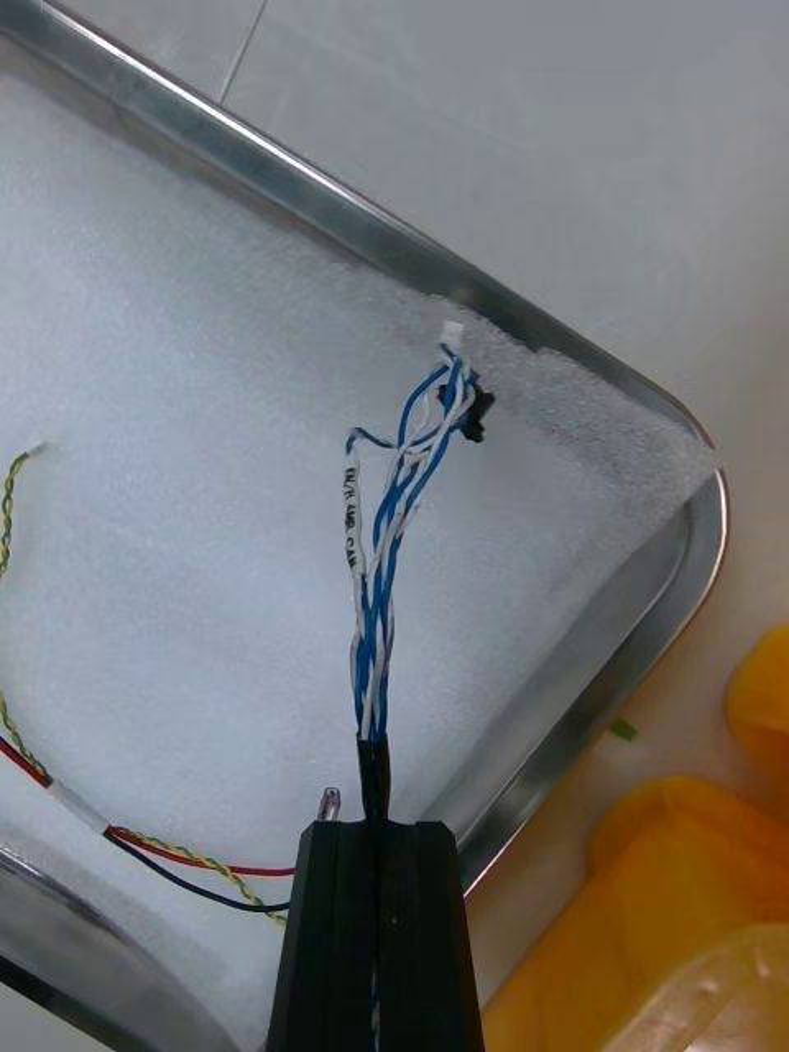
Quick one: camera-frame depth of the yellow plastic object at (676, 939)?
around 0.145 m
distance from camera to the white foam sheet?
around 0.183 m
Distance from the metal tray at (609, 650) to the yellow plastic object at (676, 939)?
around 0.065 m
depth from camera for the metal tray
around 0.161 m
